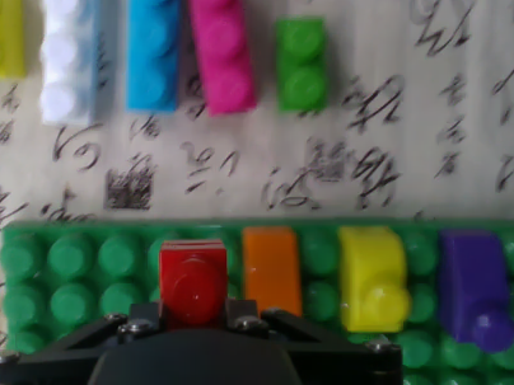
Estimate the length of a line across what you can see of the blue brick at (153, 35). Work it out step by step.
True size ≈ 2.9 cm
Endpoints: (129, 35), (178, 36)
Size in the image = √((178 − 129)² + (36 − 35)²) = 49 px
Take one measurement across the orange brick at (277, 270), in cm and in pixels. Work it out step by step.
True size ≈ 3.4 cm
Endpoints: (243, 272), (298, 270)
Size in the image = √((298 − 243)² + (272 − 270)²) = 55 px
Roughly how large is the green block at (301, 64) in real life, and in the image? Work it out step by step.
True size ≈ 5.7 cm
Endpoints: (299, 18), (303, 109)
Size in the image = √((303 − 299)² + (109 − 18)²) = 91 px
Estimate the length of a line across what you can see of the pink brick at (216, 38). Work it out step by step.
True size ≈ 3.2 cm
Endpoints: (194, 42), (246, 33)
Size in the image = √((246 − 194)² + (42 − 33)²) = 53 px
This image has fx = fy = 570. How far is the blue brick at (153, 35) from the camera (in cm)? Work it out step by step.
Distance from the camera = focal length × true size / size in the image = 570 × 2.9 / 49 = 33.7 cm
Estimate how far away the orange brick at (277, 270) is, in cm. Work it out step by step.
Distance from the camera = focal length × true size / size in the image = 570 × 3.4 / 55 = 35.2 cm
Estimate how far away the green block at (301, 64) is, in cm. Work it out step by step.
Distance from the camera = focal length × true size / size in the image = 570 × 5.7 / 91 = 35.7 cm
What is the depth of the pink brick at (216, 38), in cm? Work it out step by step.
Distance from the camera = focal length × true size / size in the image = 570 × 3.2 / 53 = 34.4 cm
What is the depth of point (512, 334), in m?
0.332
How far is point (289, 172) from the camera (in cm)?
39.7
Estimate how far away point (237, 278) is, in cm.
37.4
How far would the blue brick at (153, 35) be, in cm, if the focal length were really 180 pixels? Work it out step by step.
Distance from the camera = focal length × true size / size in the image = 180 × 2.9 / 49 = 10.7 cm
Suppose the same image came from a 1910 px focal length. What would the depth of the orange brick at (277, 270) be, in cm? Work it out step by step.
Distance from the camera = focal length × true size / size in the image = 1910 × 3.4 / 55 = 118.1 cm
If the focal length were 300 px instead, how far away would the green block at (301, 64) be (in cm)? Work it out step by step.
Distance from the camera = focal length × true size / size in the image = 300 × 5.7 / 91 = 18.8 cm
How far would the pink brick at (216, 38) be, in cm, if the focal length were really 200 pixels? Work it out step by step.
Distance from the camera = focal length × true size / size in the image = 200 × 3.2 / 53 = 12.1 cm
